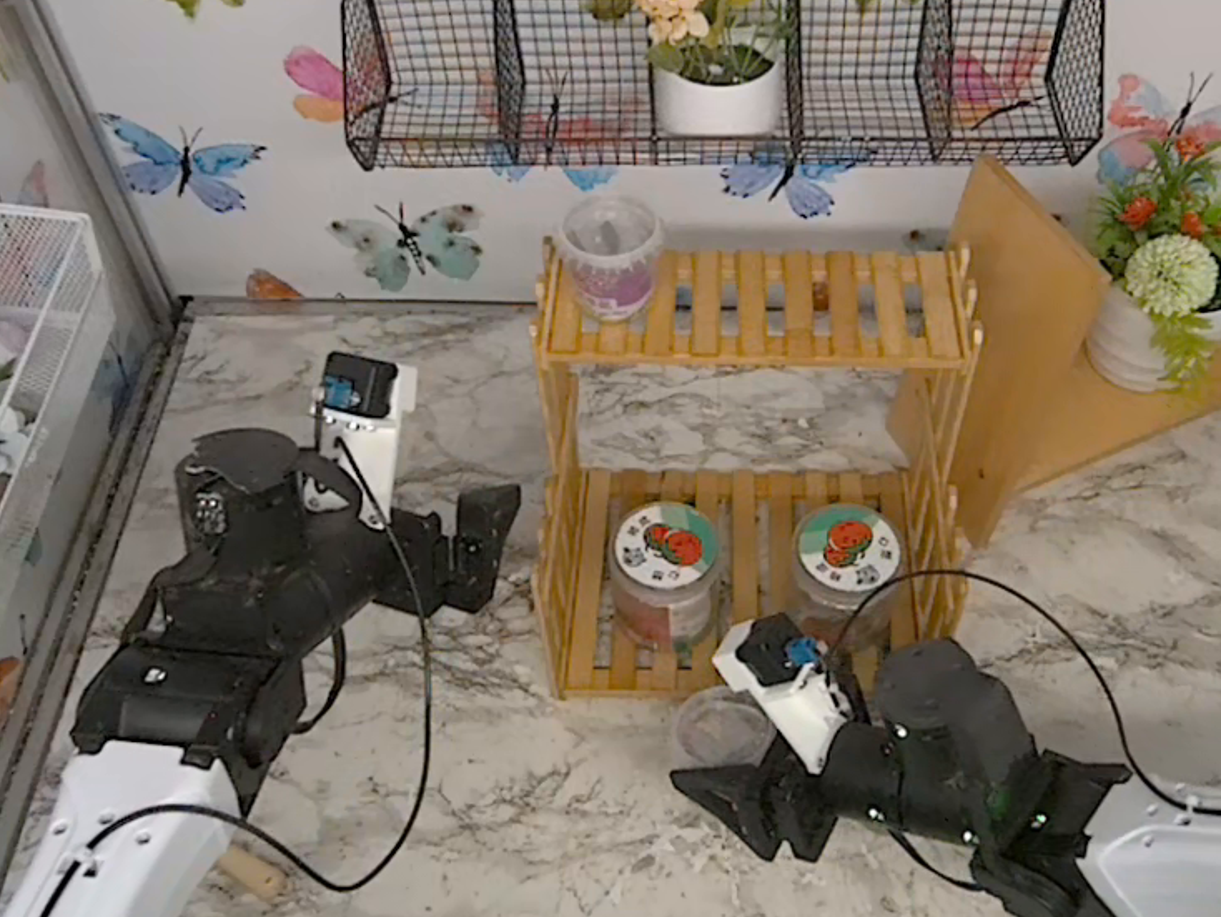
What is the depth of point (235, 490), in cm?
56.8
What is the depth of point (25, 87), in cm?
103.5
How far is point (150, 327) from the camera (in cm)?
125.9
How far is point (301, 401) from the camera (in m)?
1.16
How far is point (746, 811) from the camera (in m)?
0.73
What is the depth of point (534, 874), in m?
0.89
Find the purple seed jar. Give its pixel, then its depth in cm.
(611, 240), 80.7 cm
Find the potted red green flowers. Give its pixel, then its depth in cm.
(1168, 237), 95.9 cm
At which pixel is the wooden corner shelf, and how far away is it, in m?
(1017, 396), 0.955 m
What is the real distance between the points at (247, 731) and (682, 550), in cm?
42.5
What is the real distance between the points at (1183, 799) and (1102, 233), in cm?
53.2
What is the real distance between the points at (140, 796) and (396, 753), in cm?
44.5
